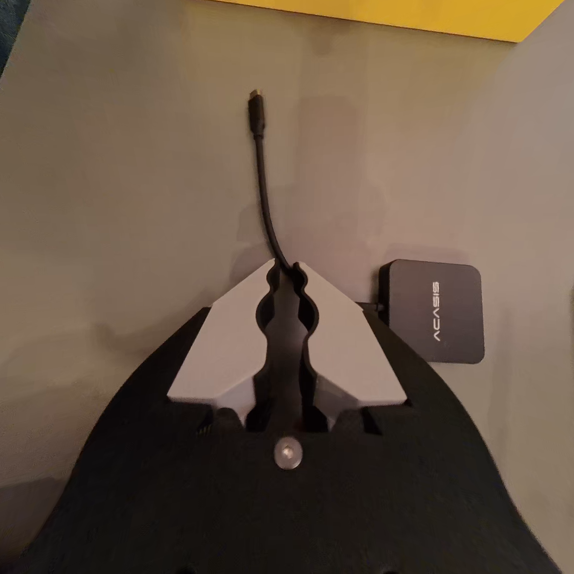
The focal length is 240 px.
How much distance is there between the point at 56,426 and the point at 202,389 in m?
0.132

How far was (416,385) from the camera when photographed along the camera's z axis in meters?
0.068

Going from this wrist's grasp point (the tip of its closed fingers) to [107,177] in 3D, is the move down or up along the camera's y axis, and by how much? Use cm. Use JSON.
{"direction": "up", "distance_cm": 5.5}

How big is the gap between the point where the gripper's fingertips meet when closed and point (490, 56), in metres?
0.236

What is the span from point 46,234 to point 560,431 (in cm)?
34.4

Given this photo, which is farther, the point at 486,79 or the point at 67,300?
the point at 486,79

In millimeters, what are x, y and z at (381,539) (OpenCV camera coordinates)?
(15, 41, 39)

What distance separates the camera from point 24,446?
0.129 meters

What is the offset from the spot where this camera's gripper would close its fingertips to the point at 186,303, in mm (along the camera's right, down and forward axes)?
(-62, 25, -5)

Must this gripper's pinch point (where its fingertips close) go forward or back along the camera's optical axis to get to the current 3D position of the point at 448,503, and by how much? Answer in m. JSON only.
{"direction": "back", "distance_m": 0.109}

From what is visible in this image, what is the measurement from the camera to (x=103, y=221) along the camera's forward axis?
0.149 meters

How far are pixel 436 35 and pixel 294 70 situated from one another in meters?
0.120

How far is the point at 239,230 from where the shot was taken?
0.156m

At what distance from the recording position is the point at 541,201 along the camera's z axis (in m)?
0.177

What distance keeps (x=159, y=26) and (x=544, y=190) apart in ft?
0.995

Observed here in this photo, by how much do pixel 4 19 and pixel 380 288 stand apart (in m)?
0.327

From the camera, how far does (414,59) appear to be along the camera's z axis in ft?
0.607

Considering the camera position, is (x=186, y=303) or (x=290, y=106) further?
(x=290, y=106)

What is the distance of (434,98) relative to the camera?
182 millimetres

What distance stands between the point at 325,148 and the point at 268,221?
0.070 m

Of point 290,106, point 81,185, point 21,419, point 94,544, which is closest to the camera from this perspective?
point 94,544

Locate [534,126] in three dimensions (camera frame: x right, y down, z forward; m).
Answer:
(0.191, -0.124, 0.186)

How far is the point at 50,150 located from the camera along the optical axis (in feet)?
0.500

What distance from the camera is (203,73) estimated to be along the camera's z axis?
169mm

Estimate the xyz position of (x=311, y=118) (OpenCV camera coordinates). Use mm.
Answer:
(17, -120, 171)

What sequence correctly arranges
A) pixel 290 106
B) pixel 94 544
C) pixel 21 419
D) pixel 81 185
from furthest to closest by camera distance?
pixel 290 106, pixel 81 185, pixel 21 419, pixel 94 544
